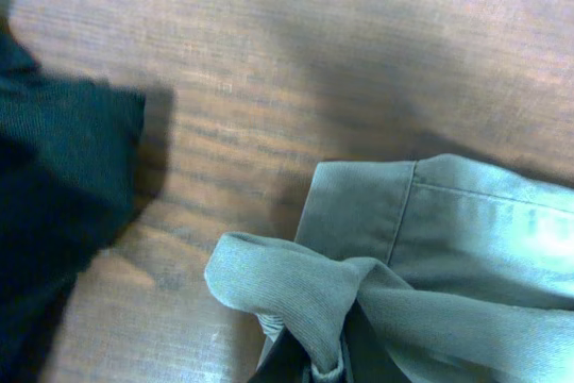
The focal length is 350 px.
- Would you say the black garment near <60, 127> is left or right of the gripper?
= left
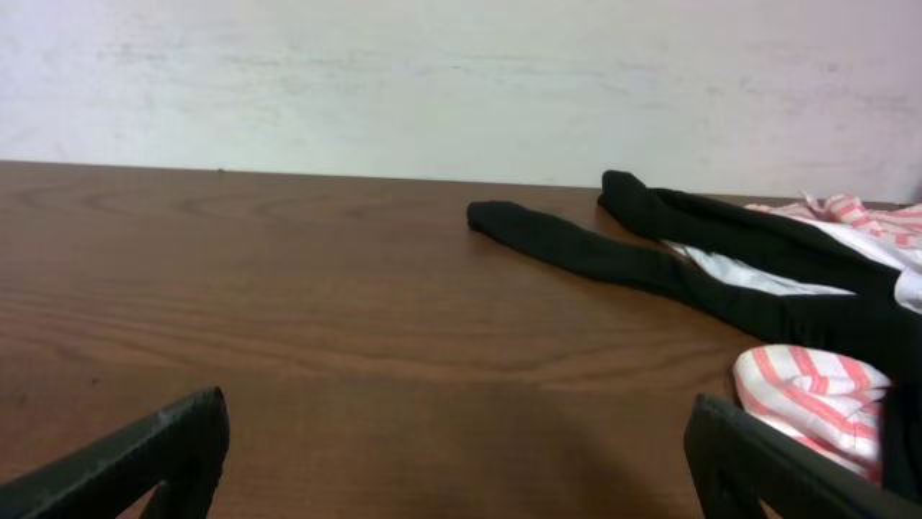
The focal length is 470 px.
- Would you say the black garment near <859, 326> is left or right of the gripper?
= right
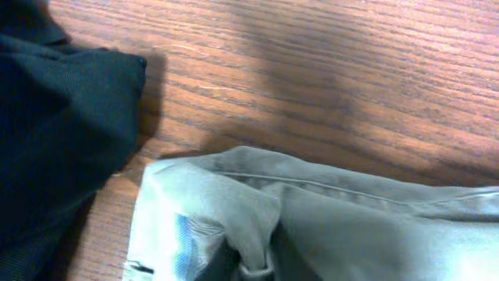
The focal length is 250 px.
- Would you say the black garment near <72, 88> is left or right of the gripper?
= left
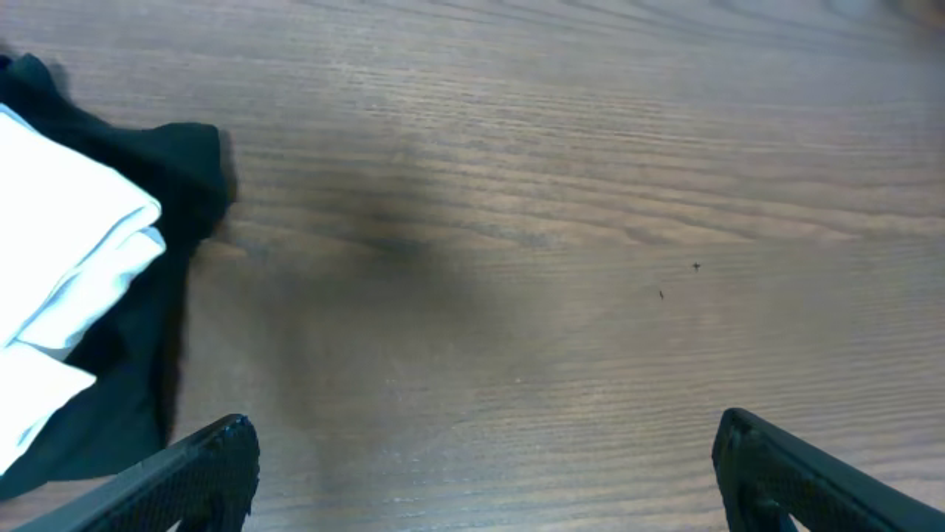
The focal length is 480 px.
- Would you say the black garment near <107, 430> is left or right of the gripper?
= left
